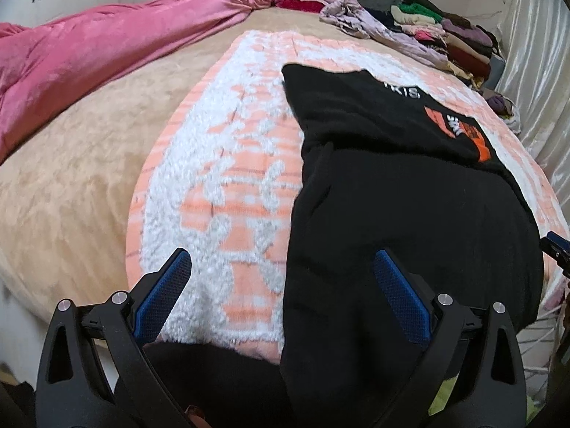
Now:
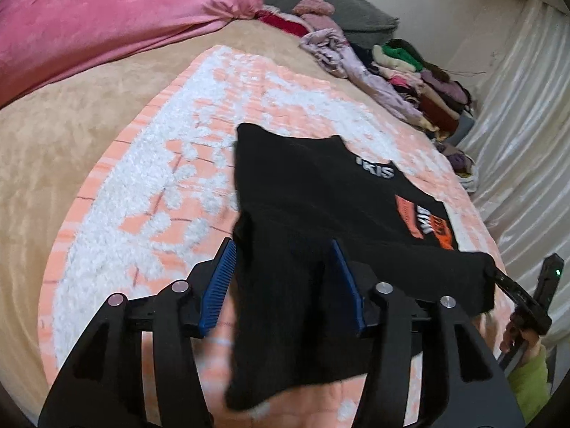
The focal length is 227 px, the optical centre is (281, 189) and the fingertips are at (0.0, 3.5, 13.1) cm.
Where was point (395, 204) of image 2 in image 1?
[425, 112]
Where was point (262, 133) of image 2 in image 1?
[302, 68]
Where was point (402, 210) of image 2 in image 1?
[432, 116]
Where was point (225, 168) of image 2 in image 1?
[279, 95]
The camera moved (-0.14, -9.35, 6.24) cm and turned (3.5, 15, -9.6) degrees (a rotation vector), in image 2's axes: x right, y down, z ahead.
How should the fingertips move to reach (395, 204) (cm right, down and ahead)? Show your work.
Match in image 1: (425, 112)
Lens distortion: too large to triangulate
Estimated depth ~ 29.3 cm
Right of the camera ~ 16.3 cm
Down from the camera ~ 2.2 cm
From the fingertips = (right, down, depth) - fingertips = (16.3, 2.2, 29.3) - (0.0, 3.5, 13.1) = (16.3, -1.3, 16.2) cm
Between the fingers? no
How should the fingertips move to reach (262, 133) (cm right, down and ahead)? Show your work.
Match in image 1: (302, 68)
Lens distortion: too large to triangulate
Estimated depth ~ 23.2 cm
Right of the camera = (x - centre x) * depth / focal length = (262 - 281) * 23.2 / 227 = -1.9 cm
Down from the camera = (y - centre y) * depth / focal length = (133 - 189) * 23.2 / 227 = -5.7 cm
From the fingertips = (right, down, depth) - fingertips = (-1.9, -5.7, 23.2) - (0.0, 3.5, 13.1) = (-1.9, -9.2, 10.1) cm
Between the fingers? no
